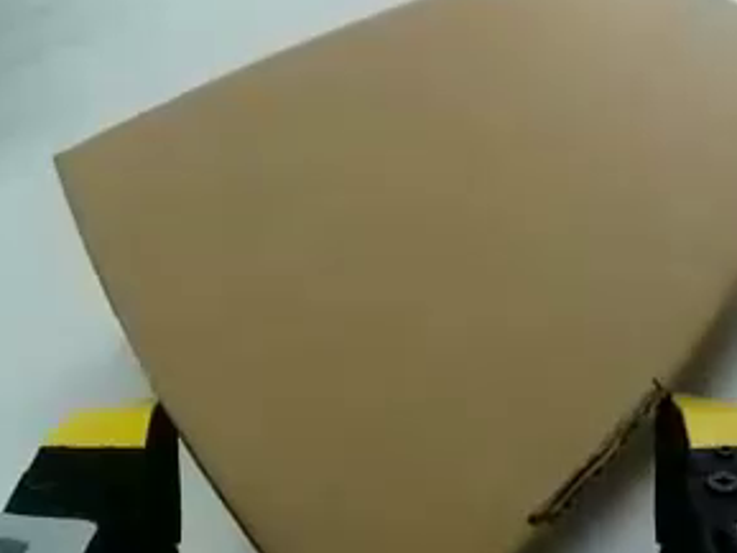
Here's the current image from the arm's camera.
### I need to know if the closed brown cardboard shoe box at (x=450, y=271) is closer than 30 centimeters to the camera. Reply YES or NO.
YES

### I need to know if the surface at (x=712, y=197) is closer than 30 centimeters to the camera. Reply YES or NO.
YES

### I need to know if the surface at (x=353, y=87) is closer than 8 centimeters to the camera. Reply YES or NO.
NO

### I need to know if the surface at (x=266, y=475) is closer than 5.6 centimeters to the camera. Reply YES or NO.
NO

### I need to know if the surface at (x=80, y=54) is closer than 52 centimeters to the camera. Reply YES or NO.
YES

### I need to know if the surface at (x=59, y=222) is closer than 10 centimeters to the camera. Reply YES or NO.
NO

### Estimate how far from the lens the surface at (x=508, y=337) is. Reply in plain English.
The surface at (x=508, y=337) has a depth from the camera of 10.9 centimeters.

